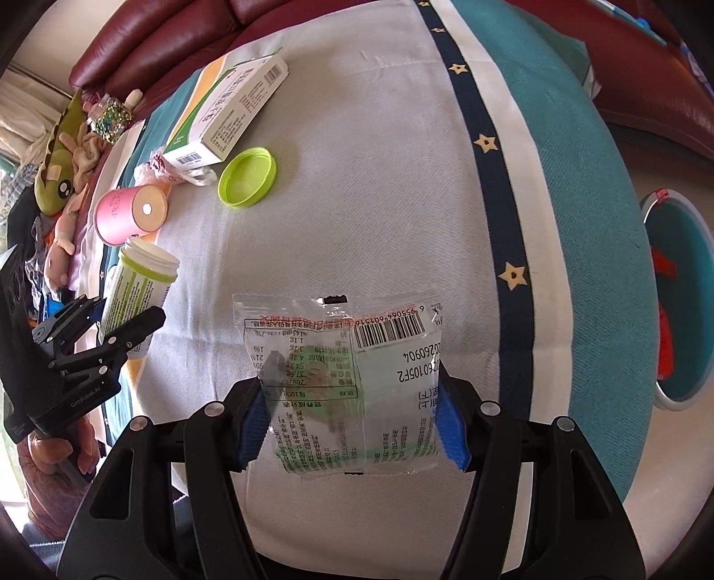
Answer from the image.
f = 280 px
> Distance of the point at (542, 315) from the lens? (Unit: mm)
124
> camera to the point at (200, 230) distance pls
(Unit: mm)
218
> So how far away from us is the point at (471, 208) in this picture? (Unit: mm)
147
